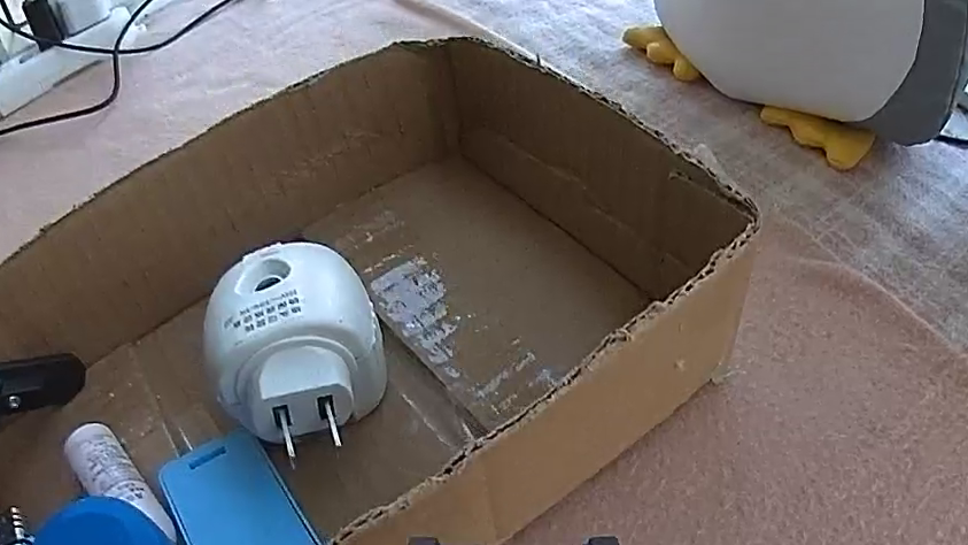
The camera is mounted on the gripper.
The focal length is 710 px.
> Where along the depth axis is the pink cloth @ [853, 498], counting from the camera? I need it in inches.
~7.9 in
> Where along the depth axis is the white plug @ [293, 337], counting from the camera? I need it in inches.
~7.1 in
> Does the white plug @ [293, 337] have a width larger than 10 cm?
no
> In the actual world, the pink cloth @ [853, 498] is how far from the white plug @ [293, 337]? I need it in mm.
~172 mm
